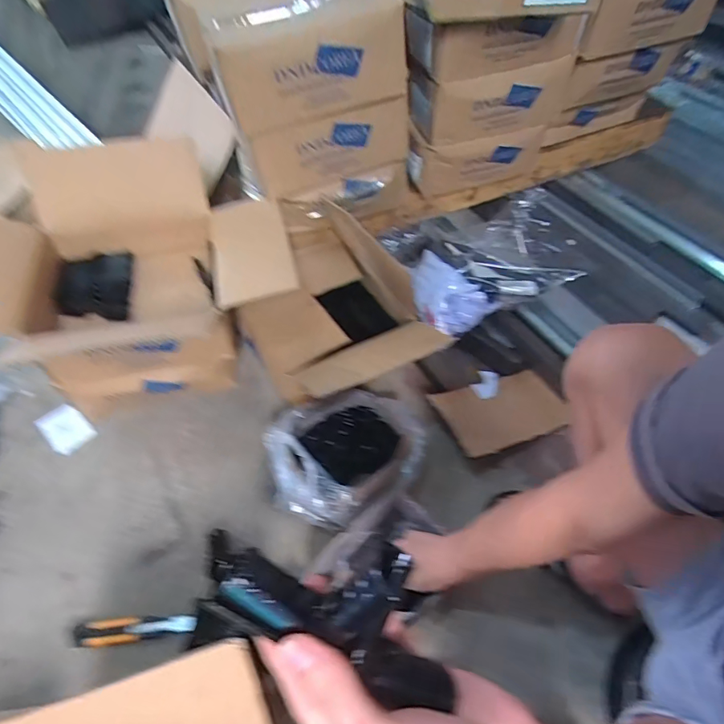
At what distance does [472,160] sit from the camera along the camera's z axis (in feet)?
3.42

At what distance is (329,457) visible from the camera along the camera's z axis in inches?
32.10

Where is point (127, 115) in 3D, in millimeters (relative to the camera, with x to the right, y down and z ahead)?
(-860, -901, 1665)

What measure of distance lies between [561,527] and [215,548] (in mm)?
557

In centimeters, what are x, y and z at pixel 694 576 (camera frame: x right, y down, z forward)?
(36.4, 23.5, 49.8)

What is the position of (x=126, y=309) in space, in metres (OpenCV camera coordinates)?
(-0.439, -0.098, 0.848)

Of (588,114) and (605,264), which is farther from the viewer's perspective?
(588,114)

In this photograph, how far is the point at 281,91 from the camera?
0.73 m

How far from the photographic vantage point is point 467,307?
0.95m

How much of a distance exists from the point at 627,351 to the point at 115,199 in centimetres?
85.3

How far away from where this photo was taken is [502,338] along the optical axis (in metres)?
1.00

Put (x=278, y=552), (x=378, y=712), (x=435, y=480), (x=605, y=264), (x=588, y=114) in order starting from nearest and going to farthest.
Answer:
(x=378, y=712) → (x=278, y=552) → (x=435, y=480) → (x=605, y=264) → (x=588, y=114)

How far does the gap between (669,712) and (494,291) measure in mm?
708

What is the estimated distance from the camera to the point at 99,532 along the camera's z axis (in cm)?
79.0

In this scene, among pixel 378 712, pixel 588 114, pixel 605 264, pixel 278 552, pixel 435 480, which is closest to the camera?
pixel 378 712

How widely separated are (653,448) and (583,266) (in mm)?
725

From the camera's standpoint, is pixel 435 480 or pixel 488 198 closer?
pixel 435 480

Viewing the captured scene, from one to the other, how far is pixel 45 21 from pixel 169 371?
2.10 metres

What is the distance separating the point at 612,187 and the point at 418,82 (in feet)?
2.31

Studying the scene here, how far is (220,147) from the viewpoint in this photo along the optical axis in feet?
3.83

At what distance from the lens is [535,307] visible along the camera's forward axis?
983 millimetres

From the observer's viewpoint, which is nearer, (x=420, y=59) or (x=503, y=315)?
(x=420, y=59)

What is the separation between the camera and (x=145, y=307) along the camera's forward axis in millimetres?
849
